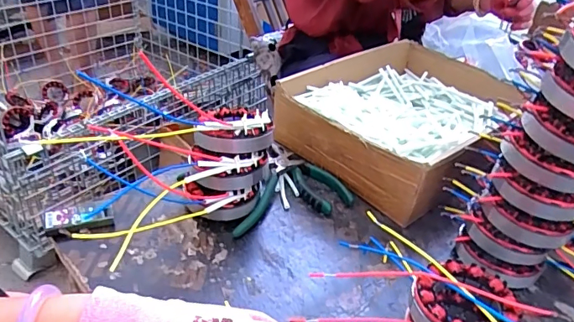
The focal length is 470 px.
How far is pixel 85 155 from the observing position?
104.5 centimetres

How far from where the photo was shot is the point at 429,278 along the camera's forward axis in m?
0.40

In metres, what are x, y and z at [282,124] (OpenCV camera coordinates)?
(-0.006, -0.050, 0.643)

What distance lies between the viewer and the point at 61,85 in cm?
157.2

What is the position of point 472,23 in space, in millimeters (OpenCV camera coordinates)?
(303, -225, 765)

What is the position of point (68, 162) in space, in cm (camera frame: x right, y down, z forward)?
(-47.9, 0.3, 102.6)

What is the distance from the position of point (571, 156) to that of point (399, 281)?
194mm

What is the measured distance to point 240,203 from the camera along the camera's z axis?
0.51 m

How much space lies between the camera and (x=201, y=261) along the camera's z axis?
473 millimetres

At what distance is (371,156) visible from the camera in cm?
52.5

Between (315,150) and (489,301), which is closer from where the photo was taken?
(489,301)

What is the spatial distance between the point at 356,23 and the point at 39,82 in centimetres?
110.0

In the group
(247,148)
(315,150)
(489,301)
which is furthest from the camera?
(315,150)

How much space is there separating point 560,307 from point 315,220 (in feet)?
0.86

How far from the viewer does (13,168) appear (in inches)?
38.10

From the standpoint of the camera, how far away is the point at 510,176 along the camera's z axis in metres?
0.43

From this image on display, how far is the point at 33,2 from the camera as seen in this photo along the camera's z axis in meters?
1.51

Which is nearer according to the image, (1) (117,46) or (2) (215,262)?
(2) (215,262)

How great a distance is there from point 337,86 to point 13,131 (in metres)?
1.10

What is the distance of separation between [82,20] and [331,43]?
3.278 feet

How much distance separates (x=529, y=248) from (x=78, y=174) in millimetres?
926

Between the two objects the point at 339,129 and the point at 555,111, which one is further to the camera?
the point at 339,129

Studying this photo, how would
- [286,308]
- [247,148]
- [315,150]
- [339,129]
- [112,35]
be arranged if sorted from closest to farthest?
[286,308]
[247,148]
[339,129]
[315,150]
[112,35]
